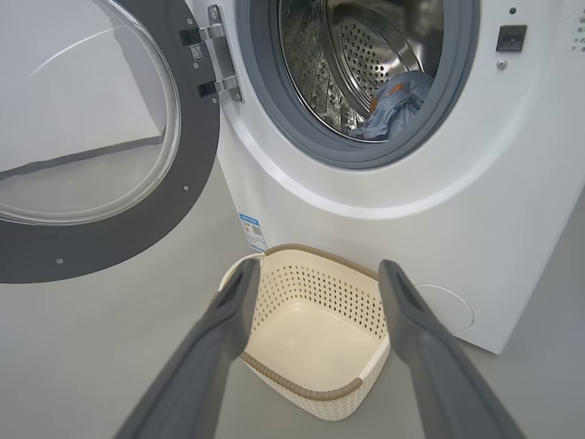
What is the direct line distance between the point at (x=263, y=77) and the point at (x=281, y=226)?
[1] 28.7 centimeters [2] 49.4 centimeters
Answer:
[1] 28.7 centimeters
Judge whether the point at (x=76, y=230) lies more than 30 centimeters away from the camera.
[1] Yes [2] No
Answer:
[1] Yes
Check whether the distance from the camera to the point at (x=578, y=373) is below 20 centimeters.
[1] Yes [2] No
Answer:
[2] No
Depth estimate for the point at (x=263, y=77), please.
[1] 46.5 centimeters [2] 93.3 centimeters [3] 187.0 centimeters
Answer:
[1] 46.5 centimeters
